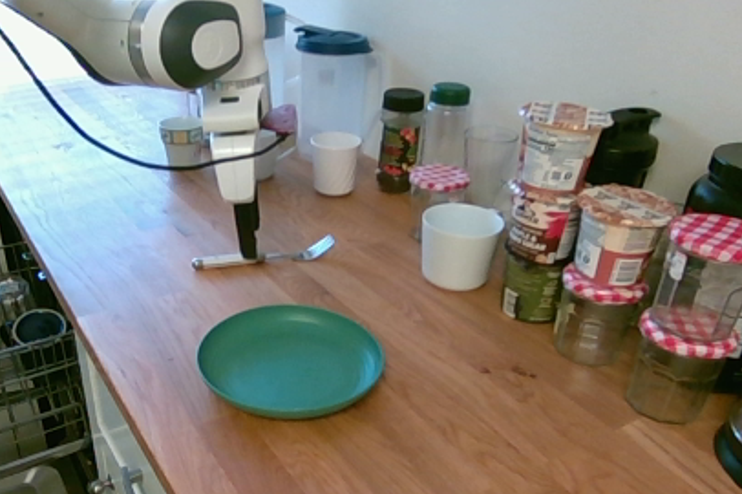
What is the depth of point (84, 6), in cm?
73.4
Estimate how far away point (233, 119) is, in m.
0.768
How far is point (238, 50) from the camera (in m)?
0.745
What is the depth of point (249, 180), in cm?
79.0
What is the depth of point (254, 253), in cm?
89.6
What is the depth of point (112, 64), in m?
0.748
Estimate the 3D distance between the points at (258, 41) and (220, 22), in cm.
8.1
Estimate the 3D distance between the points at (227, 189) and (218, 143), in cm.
5.1
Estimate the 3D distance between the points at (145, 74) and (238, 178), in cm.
14.7
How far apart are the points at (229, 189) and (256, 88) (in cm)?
11.9
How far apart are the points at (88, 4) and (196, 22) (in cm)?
13.2
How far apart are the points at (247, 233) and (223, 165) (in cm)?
11.3
